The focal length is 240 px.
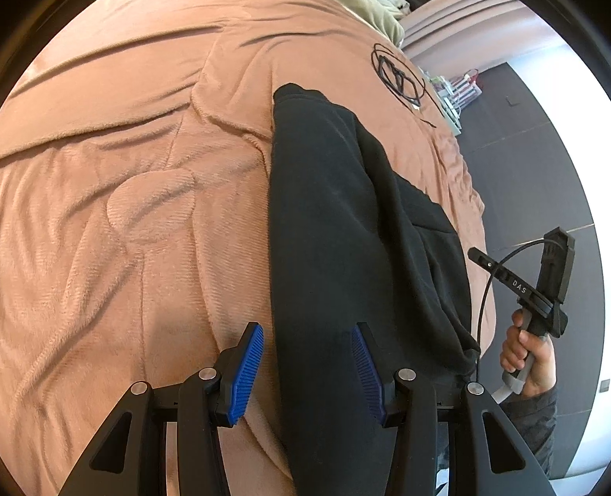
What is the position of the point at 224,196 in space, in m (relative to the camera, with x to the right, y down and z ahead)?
(-0.050, -0.033, 0.142)

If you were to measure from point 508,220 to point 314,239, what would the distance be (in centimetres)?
149.9

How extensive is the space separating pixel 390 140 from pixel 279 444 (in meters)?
0.368

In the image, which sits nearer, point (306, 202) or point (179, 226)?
point (179, 226)

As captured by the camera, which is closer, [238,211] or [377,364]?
[377,364]

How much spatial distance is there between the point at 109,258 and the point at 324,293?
0.119m

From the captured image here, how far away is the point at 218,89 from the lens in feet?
0.522

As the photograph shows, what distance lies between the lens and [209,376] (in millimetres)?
70

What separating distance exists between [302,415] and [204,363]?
6.1 cm

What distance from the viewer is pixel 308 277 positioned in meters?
0.130

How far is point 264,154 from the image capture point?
164 mm

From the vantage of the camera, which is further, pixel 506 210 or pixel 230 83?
pixel 506 210

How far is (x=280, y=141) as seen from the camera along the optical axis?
6.02 inches

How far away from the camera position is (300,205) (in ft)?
0.462

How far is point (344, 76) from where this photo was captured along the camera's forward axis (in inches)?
11.74

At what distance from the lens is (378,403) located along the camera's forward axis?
0.208 feet

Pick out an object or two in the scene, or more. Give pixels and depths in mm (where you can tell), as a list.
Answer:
- brown blanket [128, 189]: 105 mm
- black garment [343, 228]: 151 mm
- dark floor [519, 151]

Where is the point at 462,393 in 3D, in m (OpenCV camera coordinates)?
(0.055, 0.049, 0.059)
